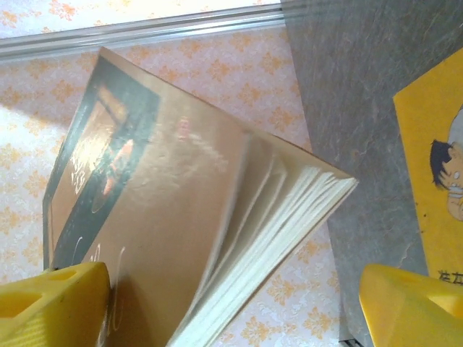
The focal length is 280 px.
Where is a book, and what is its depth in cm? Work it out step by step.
Pixel: (428, 104)
Opposite edges: (428, 71), (428, 271)
Span in pixels = 271 - 71 = 200 px
True span: about 15.6 cm
Depth = focal length * true span / span in pixels = 280 * 15.6 / 200 = 21.8 cm
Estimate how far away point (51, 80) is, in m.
0.661
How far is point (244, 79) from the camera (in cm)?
65.7
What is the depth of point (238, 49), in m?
0.673
